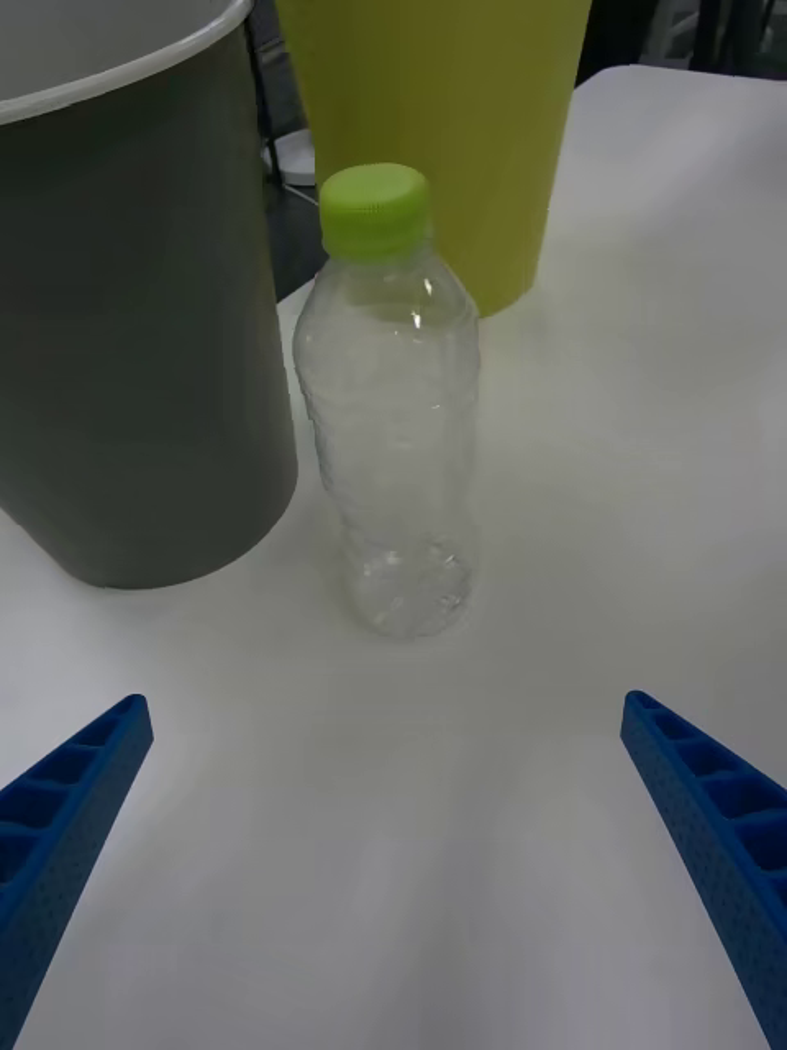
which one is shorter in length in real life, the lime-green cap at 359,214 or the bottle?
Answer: lime-green cap
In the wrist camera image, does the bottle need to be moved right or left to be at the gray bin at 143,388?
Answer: left
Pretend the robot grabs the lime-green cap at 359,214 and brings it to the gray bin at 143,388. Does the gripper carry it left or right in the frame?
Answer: left
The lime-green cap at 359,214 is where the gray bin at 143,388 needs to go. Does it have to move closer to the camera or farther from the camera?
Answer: closer
